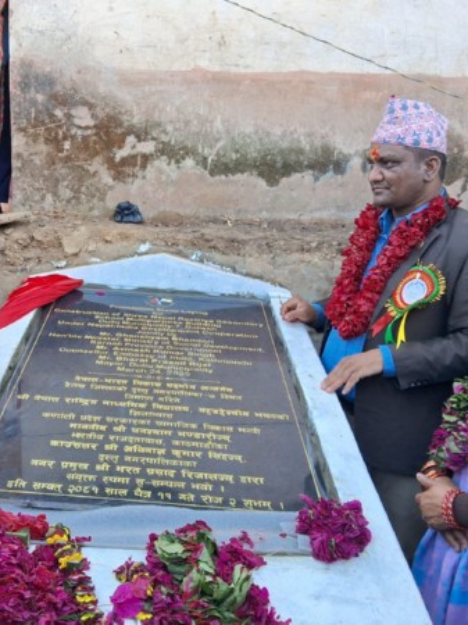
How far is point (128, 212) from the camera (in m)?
5.57
